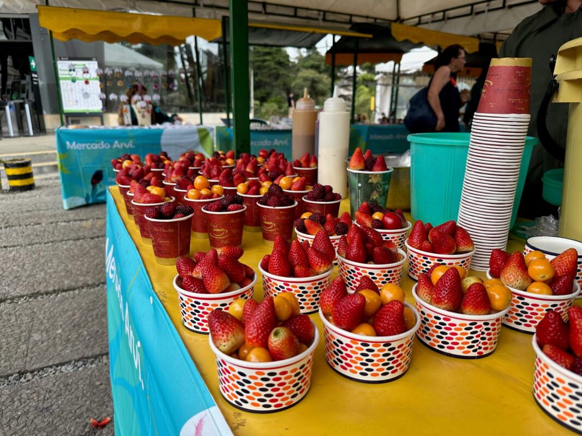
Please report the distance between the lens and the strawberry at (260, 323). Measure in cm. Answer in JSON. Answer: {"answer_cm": 51.3}
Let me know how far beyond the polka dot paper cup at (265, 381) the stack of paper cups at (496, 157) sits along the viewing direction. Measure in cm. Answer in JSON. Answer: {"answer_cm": 22.9}
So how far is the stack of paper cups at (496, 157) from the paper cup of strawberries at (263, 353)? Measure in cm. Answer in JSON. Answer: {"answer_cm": 45.3}
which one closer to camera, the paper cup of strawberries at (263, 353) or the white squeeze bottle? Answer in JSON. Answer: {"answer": "paper cup of strawberries"}
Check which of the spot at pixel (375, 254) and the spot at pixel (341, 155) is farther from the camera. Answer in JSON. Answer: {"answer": "spot at pixel (341, 155)"}
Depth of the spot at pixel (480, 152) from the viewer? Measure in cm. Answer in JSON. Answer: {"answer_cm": 74.4}
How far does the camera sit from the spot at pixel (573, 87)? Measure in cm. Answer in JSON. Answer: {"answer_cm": 69.6}
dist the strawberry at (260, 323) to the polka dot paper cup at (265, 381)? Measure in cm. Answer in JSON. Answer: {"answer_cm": 5.6}
